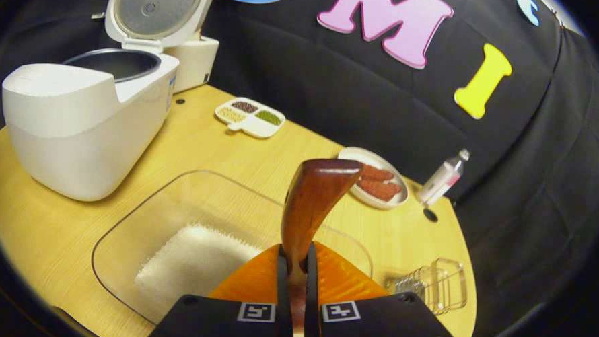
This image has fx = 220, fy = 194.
viewer distance to the spot at pixel (207,75) (centimetres) = 55
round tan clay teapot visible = NO.
